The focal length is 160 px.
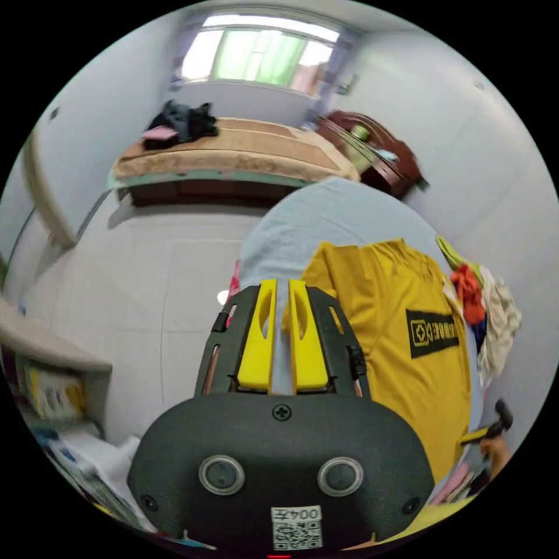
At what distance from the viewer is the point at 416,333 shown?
10.79 inches

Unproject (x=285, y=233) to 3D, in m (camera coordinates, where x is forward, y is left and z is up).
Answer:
(0.290, -0.003, 0.091)

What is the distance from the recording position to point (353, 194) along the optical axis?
46.7 centimetres

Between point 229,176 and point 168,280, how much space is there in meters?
0.895

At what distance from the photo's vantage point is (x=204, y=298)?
97.7 centimetres

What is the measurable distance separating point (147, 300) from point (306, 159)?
1642mm

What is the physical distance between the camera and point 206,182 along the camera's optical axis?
3.771 feet

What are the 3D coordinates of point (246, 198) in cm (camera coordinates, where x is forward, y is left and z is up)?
(142.0, 34.9, 80.9)

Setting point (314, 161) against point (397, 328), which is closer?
point (397, 328)

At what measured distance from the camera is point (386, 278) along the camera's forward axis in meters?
0.306

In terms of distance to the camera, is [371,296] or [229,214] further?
[229,214]

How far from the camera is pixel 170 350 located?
2.539ft

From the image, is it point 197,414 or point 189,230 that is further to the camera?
point 189,230

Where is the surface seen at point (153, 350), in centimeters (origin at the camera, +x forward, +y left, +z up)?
(73.5, 75.8, -38.8)

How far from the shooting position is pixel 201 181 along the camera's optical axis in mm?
1132

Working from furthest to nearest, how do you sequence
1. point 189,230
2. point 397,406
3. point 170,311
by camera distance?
point 189,230, point 170,311, point 397,406

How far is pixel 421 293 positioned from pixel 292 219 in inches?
14.80

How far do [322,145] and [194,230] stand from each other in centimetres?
175.2

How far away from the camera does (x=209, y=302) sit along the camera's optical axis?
97.6 cm

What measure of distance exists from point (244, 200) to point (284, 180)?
1.485 feet

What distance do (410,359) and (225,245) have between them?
1258mm

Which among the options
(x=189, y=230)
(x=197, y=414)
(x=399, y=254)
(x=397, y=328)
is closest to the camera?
(x=197, y=414)

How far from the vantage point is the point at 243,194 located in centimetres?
136.5
